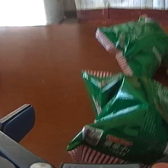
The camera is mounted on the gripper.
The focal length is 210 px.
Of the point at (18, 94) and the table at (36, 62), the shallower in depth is the point at (18, 94).
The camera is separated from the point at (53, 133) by 271 mm.
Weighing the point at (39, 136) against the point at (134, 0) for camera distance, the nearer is the point at (39, 136).
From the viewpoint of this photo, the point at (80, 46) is 507 mm away.
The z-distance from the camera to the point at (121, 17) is 1944 mm.
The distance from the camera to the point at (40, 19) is 1956 mm.
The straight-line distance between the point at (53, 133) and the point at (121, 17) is 1874 mm.
